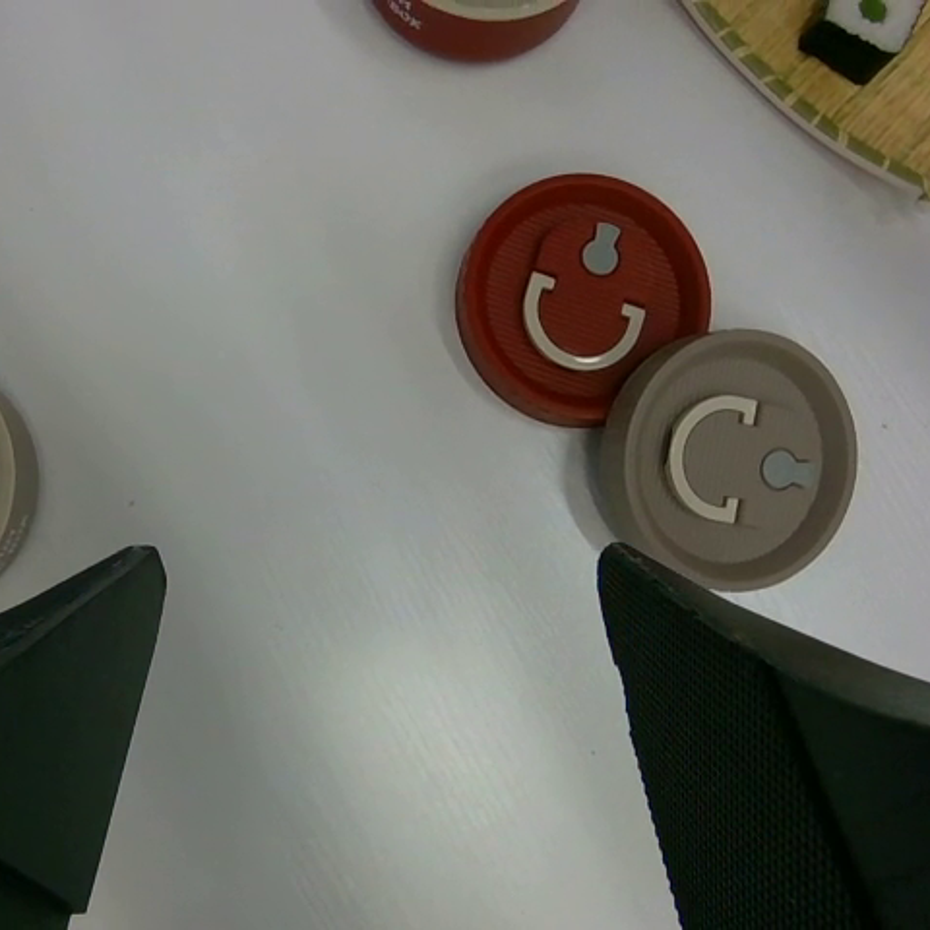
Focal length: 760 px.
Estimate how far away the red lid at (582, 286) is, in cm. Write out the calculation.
True size ≈ 11.6 cm
Endpoints: (482, 375), (669, 210)
Size in the image = √((669 - 482)² + (375 - 210)²) = 249 px
Depth = focal length × true size / size in the image = 760 × 11.6 / 249 = 35.4 cm
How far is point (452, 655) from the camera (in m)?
0.339
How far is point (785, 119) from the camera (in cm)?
37.5
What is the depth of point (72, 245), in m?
0.347
